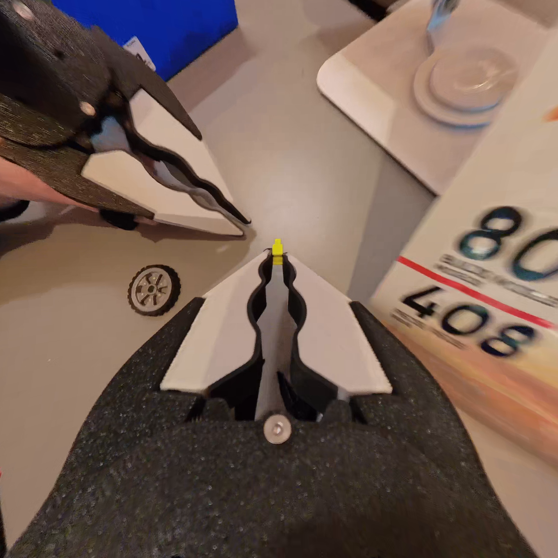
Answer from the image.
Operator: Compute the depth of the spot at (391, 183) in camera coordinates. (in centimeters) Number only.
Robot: 19.2
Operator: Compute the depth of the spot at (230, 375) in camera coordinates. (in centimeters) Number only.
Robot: 6.6
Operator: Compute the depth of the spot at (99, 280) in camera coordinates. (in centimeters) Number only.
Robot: 21.9
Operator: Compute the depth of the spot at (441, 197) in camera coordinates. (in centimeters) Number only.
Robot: 8.2
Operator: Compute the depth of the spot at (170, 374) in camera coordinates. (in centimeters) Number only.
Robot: 6.6
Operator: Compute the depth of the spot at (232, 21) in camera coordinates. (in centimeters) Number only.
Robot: 26.3
